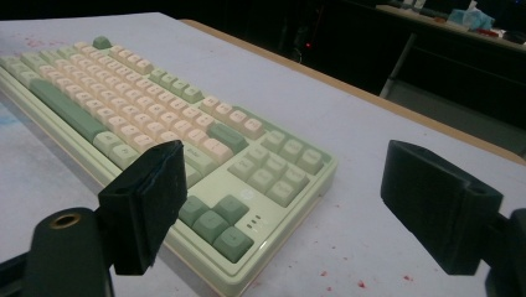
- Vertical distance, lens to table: 0.177 meters
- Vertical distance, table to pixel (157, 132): 0.030 meters
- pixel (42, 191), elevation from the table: 0.000 meters
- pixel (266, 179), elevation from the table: 0.032 meters
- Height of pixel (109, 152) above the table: 0.024 meters
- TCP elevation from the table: 0.105 meters
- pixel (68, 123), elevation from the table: 0.020 meters
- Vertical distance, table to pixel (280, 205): 0.025 meters
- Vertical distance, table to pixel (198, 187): 0.024 meters
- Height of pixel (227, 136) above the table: 0.035 meters
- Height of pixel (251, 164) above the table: 0.033 meters
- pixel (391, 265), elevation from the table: 0.000 meters
